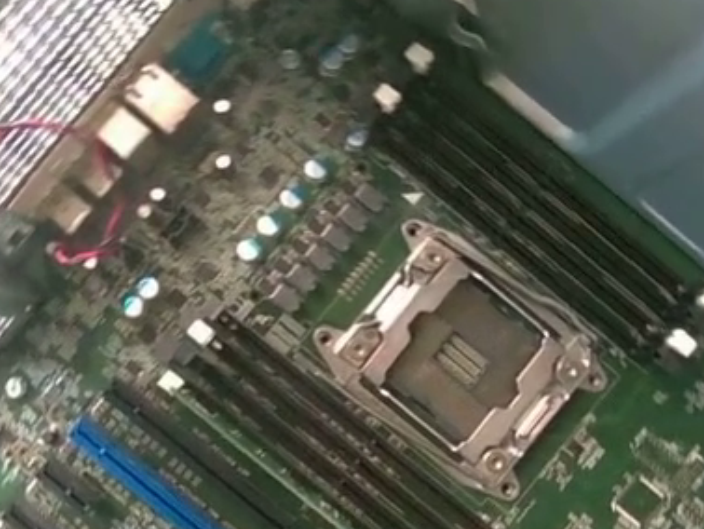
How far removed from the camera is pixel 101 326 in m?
0.290

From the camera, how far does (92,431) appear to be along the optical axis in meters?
0.275

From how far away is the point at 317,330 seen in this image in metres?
0.292

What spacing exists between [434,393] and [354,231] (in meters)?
0.072

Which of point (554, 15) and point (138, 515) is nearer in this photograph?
point (554, 15)

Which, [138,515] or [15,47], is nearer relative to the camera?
[15,47]

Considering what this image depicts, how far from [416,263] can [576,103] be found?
0.084 meters

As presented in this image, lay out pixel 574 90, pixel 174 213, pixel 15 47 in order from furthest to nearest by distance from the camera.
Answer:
pixel 174 213
pixel 574 90
pixel 15 47

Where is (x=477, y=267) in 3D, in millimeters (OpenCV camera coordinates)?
(50, 2, 298)

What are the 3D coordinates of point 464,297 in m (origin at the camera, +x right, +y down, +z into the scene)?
(0.045, 0.013, 0.295)

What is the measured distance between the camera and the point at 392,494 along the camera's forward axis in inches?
11.08

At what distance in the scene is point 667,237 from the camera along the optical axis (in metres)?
0.304

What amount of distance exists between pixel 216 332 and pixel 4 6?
5.18 inches

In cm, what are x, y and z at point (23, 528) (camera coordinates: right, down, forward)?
(-12.7, 10.1, 27.0)

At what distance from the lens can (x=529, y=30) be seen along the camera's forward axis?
26.1 cm

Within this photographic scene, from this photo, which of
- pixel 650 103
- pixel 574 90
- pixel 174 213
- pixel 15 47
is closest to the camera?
pixel 15 47

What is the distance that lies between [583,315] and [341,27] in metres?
0.153

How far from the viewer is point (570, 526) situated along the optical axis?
288 mm

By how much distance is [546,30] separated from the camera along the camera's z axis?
25.5 cm

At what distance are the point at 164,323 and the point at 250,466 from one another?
67 millimetres

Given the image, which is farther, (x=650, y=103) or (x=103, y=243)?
(x=103, y=243)

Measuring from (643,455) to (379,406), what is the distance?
0.359ft

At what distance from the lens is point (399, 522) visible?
0.923ft
